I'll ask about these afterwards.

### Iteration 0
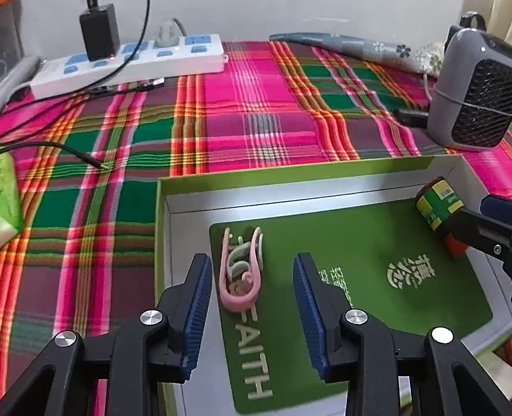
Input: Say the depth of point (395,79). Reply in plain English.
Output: The image puts point (395,79) at a depth of 35.5 centimeters.
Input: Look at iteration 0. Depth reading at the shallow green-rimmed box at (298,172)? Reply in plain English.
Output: The camera is separated from the shallow green-rimmed box at (298,172) by 18.0 centimeters.

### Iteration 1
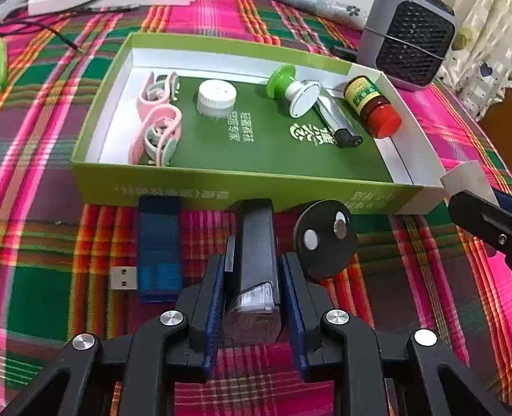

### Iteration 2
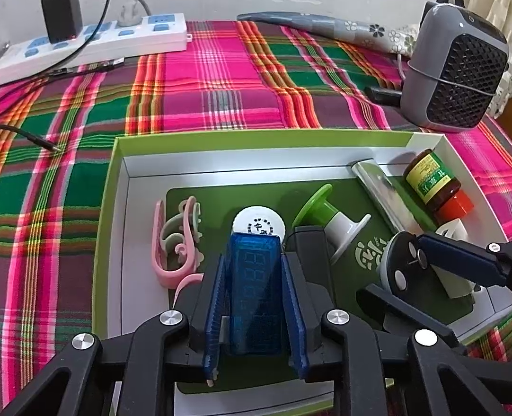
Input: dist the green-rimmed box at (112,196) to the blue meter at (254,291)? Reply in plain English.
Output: As the crow flies, the green-rimmed box at (112,196) to the blue meter at (254,291) is 8.6 centimeters.
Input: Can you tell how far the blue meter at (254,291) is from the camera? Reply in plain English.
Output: Relative to the camera, the blue meter at (254,291) sits at a depth of 11.2 centimeters.
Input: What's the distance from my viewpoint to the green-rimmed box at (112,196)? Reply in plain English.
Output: Measured from the camera, the green-rimmed box at (112,196) is 13.6 centimeters away.
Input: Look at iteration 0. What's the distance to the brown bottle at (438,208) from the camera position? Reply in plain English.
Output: The camera is separated from the brown bottle at (438,208) by 17.4 centimeters.
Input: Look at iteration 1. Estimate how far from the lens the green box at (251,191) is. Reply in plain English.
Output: The range from the camera to the green box at (251,191) is 14.8 centimeters.

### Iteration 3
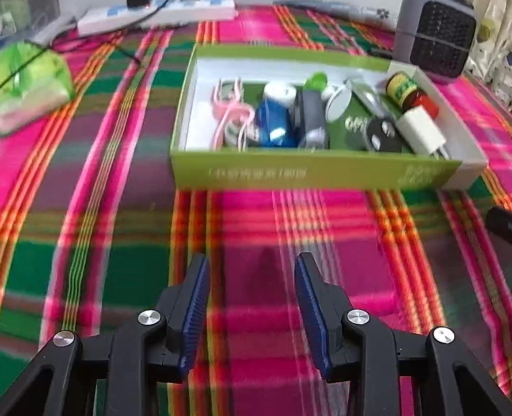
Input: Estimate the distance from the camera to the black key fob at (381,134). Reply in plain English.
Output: The black key fob at (381,134) sits 20.2 centimeters from the camera.
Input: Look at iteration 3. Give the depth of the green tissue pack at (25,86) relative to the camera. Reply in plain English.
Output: The distance from the camera to the green tissue pack at (25,86) comes out to 18.6 centimeters.
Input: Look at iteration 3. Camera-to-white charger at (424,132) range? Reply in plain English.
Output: The white charger at (424,132) appears at a camera distance of 20.5 centimeters.

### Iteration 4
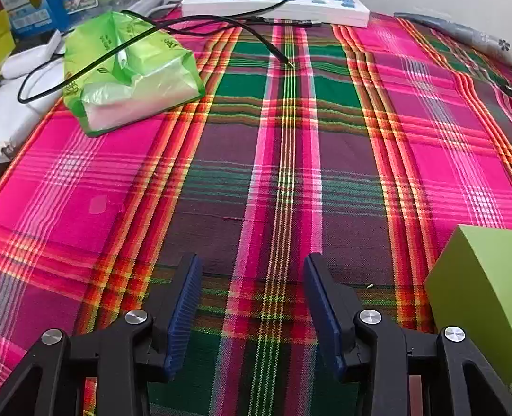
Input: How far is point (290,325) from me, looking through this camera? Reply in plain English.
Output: The distance between the lens and point (290,325) is 11.4 centimeters.
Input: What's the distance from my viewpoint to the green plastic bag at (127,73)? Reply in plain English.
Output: The z-distance from the camera to the green plastic bag at (127,73) is 15.7 centimeters.
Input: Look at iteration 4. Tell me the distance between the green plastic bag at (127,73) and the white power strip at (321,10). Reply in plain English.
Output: As the crow flies, the green plastic bag at (127,73) to the white power strip at (321,10) is 28.0 centimeters.
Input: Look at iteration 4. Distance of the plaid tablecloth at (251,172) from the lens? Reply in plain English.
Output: The distance between the lens and the plaid tablecloth at (251,172) is 16.3 centimeters.
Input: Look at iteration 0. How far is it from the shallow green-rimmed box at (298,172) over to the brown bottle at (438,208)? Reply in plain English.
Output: The direct distance between the shallow green-rimmed box at (298,172) and the brown bottle at (438,208) works out to 10.3 centimeters.
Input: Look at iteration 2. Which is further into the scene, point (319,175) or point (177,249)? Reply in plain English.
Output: Between point (319,175) and point (177,249), the object deeper in the scene is point (319,175).
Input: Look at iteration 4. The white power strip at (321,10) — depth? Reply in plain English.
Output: The white power strip at (321,10) appears at a camera distance of 30.6 centimeters.
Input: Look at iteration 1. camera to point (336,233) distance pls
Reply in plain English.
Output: The image puts point (336,233) at a depth of 15.1 centimeters.
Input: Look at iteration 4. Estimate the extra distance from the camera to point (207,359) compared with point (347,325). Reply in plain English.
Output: Point (207,359) is more remote from the camera than point (347,325) by 3.1 centimeters.
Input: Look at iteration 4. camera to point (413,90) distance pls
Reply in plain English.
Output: The camera is separated from point (413,90) by 22.1 centimeters.
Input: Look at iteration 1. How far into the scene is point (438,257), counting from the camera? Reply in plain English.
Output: The distance between the lens and point (438,257) is 18.3 centimeters.
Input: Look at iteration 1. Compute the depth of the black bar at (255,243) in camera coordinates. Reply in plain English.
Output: Along the camera's viewing axis, the black bar at (255,243) is 11.5 centimeters out.
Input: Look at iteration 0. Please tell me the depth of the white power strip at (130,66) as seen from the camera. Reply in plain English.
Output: The image puts the white power strip at (130,66) at a depth of 28.5 centimeters.
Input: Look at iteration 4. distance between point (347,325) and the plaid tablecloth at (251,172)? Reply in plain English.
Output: Point (347,325) and the plaid tablecloth at (251,172) are 10.6 centimeters apart.
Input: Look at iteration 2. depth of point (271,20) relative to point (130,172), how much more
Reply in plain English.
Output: The depth of point (271,20) exceeds that of point (130,172) by 19.3 centimeters.
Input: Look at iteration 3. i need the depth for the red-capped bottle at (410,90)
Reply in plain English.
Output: The estimated depth of the red-capped bottle at (410,90) from the camera is 23.6 centimeters.
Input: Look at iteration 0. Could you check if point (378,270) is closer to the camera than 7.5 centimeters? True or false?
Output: False
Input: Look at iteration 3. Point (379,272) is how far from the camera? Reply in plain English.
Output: The distance from the camera to point (379,272) comes out to 16.0 centimeters.
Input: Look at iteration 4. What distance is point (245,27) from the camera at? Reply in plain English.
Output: Point (245,27) lies at roughly 28.5 centimeters from the camera.
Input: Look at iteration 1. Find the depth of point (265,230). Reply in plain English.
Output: The distance from the camera to point (265,230) comes out to 11.9 centimeters.
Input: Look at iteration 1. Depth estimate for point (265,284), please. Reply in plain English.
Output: The image puts point (265,284) at a depth of 10.3 centimeters.
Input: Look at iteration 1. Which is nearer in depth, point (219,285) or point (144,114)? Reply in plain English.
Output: Weighing point (219,285) against point (144,114) for camera distance, the nearer is point (219,285).
